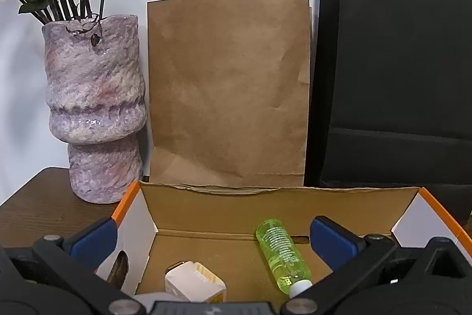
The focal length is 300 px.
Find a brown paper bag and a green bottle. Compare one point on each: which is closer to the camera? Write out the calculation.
Brown paper bag: at (228, 60), depth ≈ 34.7 cm
Green bottle: at (291, 273), depth ≈ 24.4 cm
Compare the depths: 24.4 < 34.7
Closer: green bottle
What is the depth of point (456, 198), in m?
0.311
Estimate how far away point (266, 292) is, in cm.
25.7
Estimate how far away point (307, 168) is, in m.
0.385
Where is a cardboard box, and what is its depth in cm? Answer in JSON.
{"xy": [167, 225], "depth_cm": 33.0}
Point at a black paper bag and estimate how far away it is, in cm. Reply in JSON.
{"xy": [408, 79], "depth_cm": 27.7}
